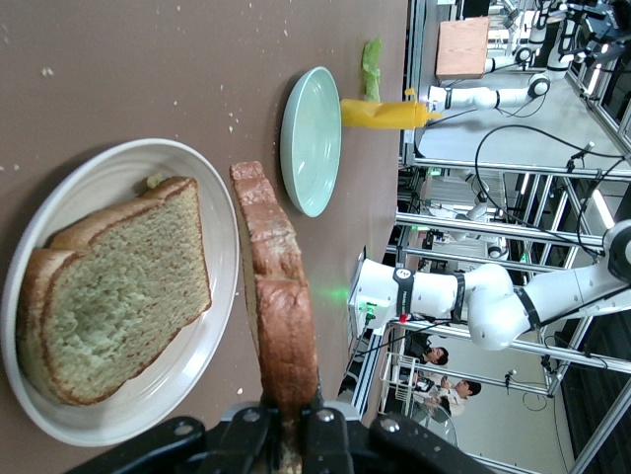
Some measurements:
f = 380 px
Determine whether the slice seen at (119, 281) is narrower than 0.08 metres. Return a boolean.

false

